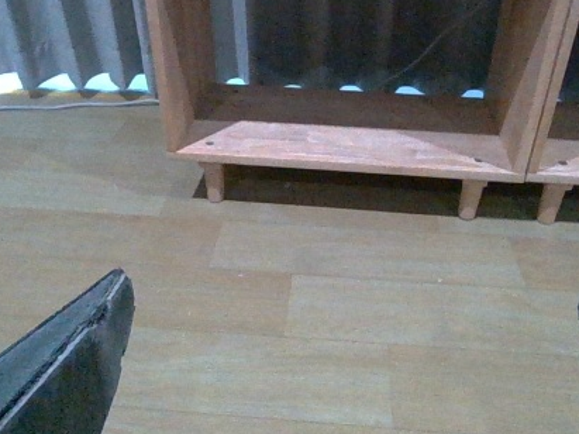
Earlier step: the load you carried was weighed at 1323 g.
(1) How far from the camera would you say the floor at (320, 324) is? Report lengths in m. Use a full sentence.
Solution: The scene depth at the floor at (320, 324) is 0.815 metres.
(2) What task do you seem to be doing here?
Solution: Unclear; nothing is being handled
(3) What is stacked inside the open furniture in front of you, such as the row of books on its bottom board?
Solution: There are no books on the bottom board; it is empty.
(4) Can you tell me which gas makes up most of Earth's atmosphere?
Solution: Nitrogen
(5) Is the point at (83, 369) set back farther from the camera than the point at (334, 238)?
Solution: No.
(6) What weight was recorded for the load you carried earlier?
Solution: The load weighed 1323 g.
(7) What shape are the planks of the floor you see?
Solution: Rectangular
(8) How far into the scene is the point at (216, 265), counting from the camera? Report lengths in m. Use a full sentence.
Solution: In this image, the depth of the point at (216, 265) is roughly 0.910 metres.
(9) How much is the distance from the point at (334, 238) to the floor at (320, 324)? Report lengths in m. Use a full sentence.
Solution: The distance from the point at (334, 238) to the floor at (320, 324) is 0.185 metres.
